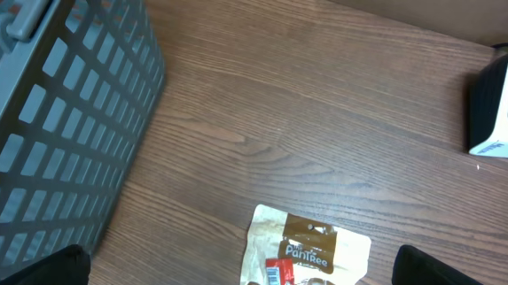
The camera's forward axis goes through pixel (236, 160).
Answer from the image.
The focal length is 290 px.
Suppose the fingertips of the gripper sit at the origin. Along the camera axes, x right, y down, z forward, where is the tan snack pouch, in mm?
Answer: (117, 81, 273)
